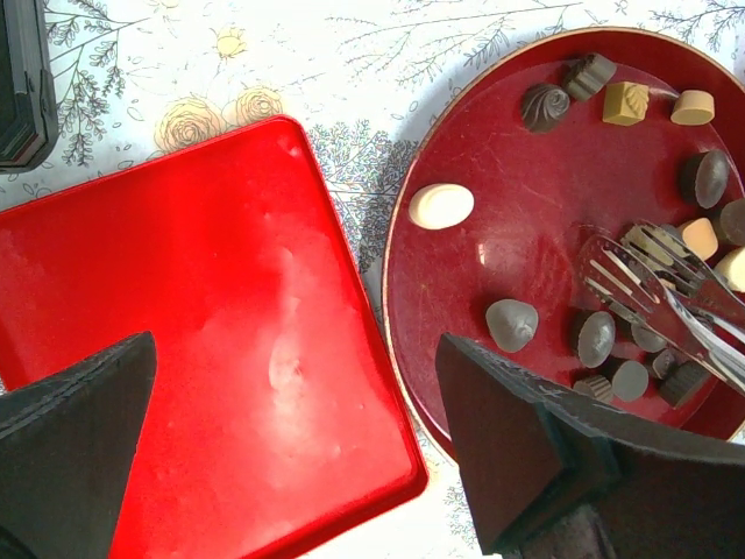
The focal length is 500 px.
After flipping this image so left swaps with right, is the red lid on the left or right? right
Suppose a robot must pull the red lid, not push it, so it ends up further off-centre in the image. Which side of the red lid should the gripper hold, left or right? left
